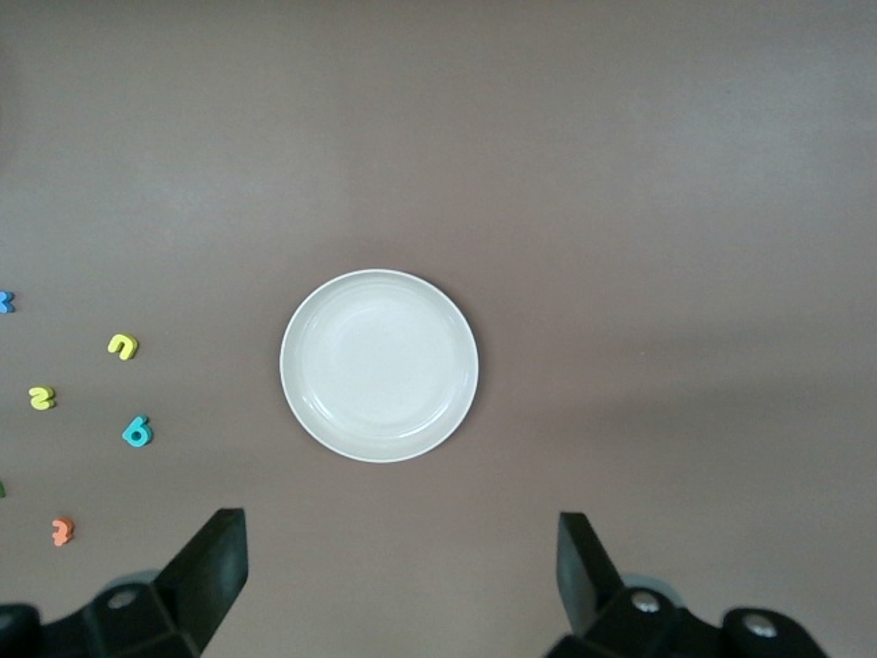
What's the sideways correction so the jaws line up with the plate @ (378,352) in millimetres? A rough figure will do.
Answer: Approximately 51 mm left.
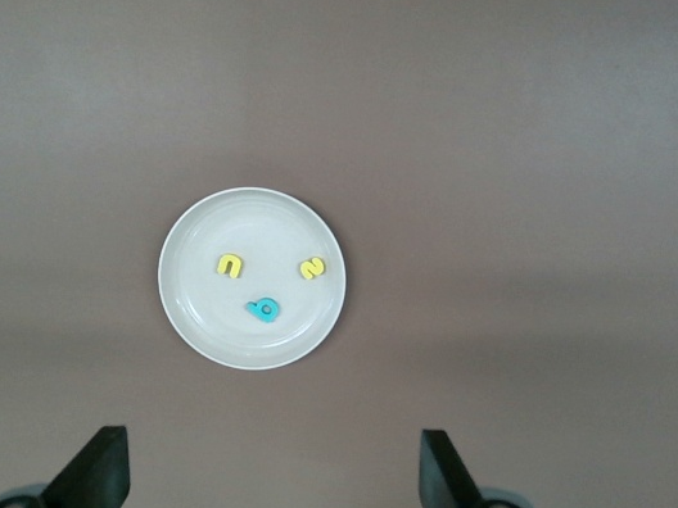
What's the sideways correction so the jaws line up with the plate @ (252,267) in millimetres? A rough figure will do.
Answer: Approximately 50 mm left.
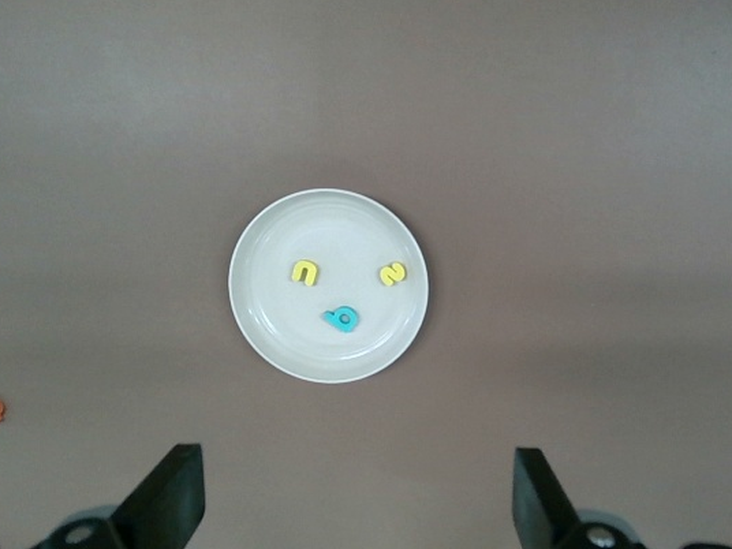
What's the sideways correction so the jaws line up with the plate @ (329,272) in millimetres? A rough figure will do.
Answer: Approximately 56 mm left.
